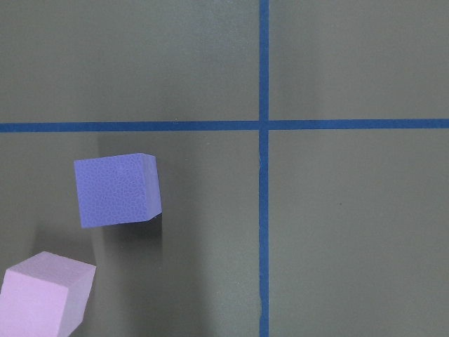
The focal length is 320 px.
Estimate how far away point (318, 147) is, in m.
0.34
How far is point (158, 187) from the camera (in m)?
0.34
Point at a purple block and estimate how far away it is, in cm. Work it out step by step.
Location: (117, 186)
Edge pixels: (114, 156), (122, 222)
Size in the image = sqrt((122 - 114)^2 + (222 - 156)^2) = 66 px
True size: about 5.9 cm
Depth = focal length * true size / size in the image = 320 * 5.9 / 66 = 28.6 cm
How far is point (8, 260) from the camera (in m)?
0.35
